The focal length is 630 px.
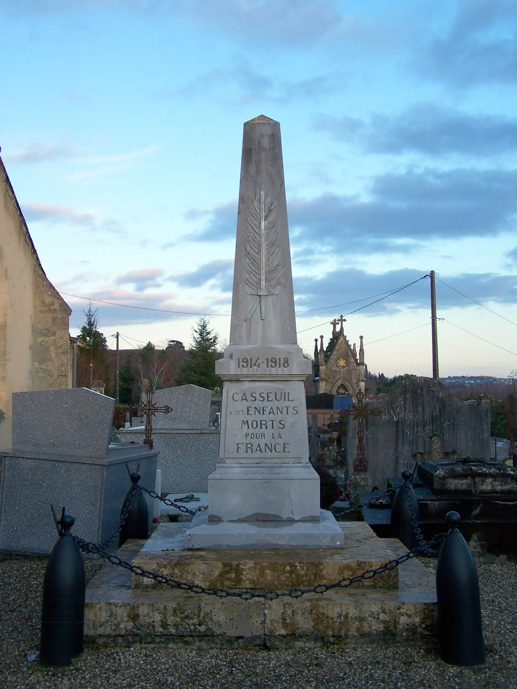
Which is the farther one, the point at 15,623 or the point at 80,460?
the point at 80,460

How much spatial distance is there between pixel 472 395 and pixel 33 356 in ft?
83.8

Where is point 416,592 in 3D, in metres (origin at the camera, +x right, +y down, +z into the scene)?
(1.09, 1.71, 4.32)

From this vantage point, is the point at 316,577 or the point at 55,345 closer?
the point at 316,577

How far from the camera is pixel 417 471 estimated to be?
8.06 metres

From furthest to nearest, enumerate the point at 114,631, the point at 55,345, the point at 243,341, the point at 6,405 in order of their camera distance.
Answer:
the point at 55,345 > the point at 6,405 > the point at 243,341 > the point at 114,631

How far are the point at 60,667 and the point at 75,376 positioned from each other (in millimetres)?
16878

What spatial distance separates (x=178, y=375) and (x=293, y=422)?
35.3 meters

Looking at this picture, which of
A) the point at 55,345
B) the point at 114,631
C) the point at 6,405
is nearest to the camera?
the point at 114,631

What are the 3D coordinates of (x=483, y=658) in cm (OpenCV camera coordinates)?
(136, 190, 379)

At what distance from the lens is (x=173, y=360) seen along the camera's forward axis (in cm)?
6475

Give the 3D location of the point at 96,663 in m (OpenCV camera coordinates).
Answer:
(-0.98, 1.93, 3.79)

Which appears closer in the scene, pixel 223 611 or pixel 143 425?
pixel 223 611

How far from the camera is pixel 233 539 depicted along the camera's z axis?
486cm

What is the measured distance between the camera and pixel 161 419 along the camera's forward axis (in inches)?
468

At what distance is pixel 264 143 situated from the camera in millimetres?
5672

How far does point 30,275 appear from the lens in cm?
1223

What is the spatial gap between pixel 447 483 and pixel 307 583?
2.85 metres

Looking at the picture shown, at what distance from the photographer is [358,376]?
50250 millimetres

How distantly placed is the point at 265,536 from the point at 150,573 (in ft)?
3.31

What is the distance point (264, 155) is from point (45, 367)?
26.4ft

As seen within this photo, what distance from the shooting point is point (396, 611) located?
13.3 ft

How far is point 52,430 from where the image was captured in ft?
20.9
